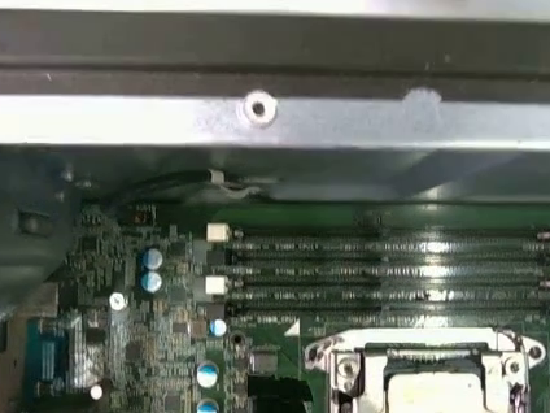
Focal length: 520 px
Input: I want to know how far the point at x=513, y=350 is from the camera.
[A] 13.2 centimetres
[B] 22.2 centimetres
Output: [B] 22.2 centimetres
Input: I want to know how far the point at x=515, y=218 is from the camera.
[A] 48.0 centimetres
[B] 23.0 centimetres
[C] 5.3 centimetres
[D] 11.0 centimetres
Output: [B] 23.0 centimetres
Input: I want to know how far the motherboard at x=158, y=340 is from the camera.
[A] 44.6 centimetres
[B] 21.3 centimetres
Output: [B] 21.3 centimetres
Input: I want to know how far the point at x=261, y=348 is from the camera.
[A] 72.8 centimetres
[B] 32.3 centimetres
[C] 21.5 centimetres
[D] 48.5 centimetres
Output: [C] 21.5 centimetres
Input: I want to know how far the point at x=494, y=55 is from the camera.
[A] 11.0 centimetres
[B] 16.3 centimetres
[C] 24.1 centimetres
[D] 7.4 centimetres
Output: [D] 7.4 centimetres
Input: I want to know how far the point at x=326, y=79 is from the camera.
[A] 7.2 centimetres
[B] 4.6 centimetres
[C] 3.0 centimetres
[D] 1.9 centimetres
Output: [A] 7.2 centimetres
